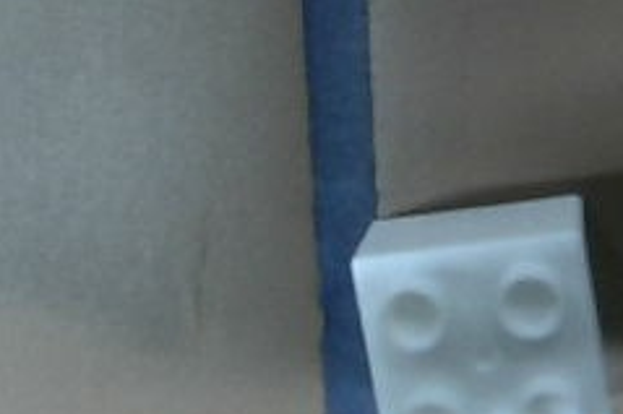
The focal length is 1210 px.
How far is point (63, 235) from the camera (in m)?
0.195
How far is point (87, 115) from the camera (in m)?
0.191
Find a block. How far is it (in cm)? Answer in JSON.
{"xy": [475, 300], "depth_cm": 16.6}
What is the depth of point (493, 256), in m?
0.166
